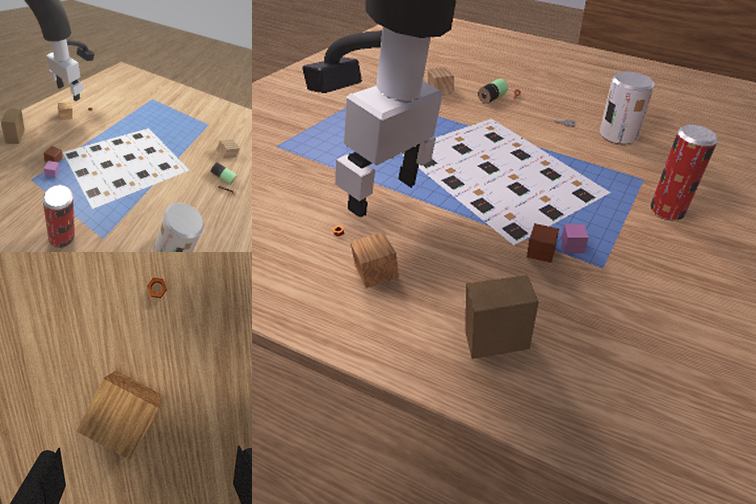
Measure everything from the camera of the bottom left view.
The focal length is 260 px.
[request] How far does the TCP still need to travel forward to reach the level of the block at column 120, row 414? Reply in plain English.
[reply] 6.0cm from the fingertips.
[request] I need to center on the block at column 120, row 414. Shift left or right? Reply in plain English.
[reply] I'd say left.
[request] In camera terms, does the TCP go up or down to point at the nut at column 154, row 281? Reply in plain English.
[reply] Needs to go up.
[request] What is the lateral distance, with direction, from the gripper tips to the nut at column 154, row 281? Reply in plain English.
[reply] Should be 0.5cm right.
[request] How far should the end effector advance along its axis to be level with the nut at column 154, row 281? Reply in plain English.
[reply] Approx. 11.1cm.
